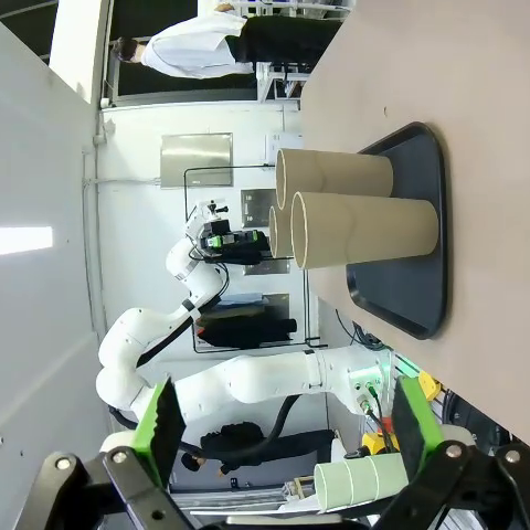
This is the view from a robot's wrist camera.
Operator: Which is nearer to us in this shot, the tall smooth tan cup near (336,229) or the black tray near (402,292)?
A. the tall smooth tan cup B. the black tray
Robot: A
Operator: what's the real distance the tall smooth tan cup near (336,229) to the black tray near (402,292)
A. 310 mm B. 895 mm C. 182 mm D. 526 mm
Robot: C
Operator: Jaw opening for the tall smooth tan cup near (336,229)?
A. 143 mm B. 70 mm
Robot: B
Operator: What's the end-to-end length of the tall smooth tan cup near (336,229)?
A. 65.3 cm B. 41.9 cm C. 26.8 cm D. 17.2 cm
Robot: D
